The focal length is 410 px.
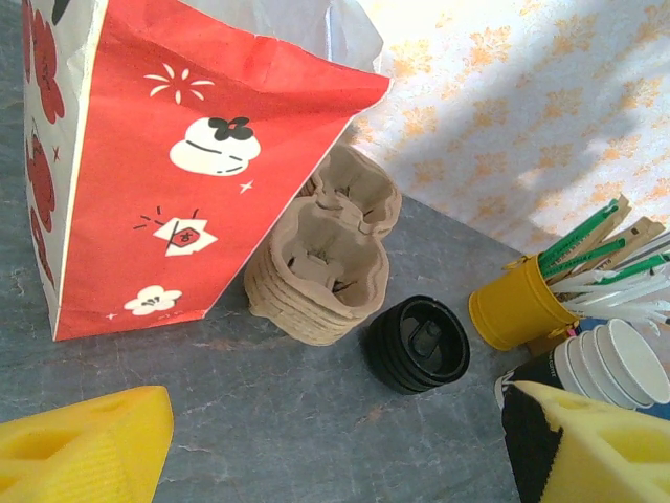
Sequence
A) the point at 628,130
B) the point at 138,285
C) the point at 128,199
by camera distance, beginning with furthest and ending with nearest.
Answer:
1. the point at 628,130
2. the point at 138,285
3. the point at 128,199

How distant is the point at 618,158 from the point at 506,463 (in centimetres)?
48.2

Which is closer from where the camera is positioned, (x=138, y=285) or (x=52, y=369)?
(x=138, y=285)

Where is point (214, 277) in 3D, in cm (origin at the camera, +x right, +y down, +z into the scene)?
(-8.2, 1.7, 29.0)

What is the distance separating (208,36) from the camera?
12.9 cm

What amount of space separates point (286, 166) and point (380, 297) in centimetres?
16.5

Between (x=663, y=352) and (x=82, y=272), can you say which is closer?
(x=82, y=272)

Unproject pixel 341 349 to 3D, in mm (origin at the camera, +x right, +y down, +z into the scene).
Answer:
(12, 99, 421)

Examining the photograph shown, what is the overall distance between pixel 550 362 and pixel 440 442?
154mm

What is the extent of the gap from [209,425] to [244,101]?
25.4cm

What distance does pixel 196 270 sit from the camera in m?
0.272

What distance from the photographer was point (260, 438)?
331mm

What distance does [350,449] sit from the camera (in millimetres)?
369

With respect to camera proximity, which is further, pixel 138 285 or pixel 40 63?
pixel 138 285

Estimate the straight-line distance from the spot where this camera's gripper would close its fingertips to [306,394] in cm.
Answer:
29.6

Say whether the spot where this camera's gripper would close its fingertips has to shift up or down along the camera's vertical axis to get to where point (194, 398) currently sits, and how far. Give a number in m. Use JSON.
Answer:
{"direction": "down", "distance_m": 0.079}

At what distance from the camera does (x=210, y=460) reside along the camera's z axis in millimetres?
304

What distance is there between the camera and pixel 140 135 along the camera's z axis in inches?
6.35

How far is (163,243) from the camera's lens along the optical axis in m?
0.232

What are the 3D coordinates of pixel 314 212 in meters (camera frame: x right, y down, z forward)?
(-0.014, -0.036, 0.374)

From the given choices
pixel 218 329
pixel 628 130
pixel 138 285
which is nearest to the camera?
pixel 138 285

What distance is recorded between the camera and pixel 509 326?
53.2 centimetres

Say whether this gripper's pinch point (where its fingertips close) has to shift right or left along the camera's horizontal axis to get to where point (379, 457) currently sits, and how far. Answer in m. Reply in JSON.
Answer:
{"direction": "right", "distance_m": 0.045}

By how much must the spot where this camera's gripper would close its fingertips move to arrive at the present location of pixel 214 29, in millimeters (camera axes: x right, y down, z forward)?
(-37, -104, 34)

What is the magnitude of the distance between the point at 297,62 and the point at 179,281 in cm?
17.7

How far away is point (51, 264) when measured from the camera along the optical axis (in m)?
0.235

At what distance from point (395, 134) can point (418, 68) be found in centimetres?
10.0
